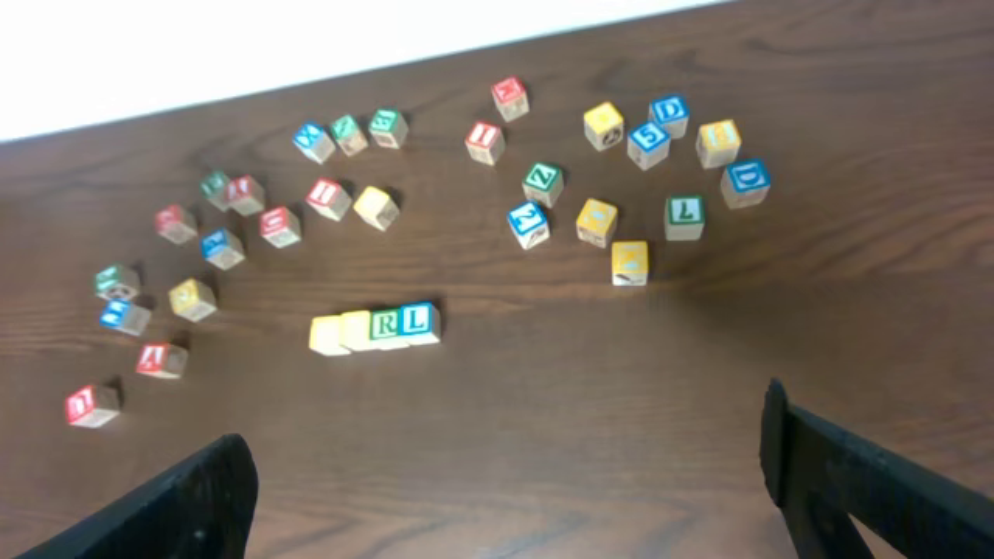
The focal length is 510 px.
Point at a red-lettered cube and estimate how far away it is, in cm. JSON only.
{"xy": [330, 199], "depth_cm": 54.4}
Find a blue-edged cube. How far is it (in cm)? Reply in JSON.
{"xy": [525, 218], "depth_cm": 48.0}
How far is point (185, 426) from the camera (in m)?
0.508
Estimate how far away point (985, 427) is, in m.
0.366
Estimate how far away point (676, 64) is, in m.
0.554
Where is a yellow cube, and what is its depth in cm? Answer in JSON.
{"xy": [629, 253], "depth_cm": 44.4}
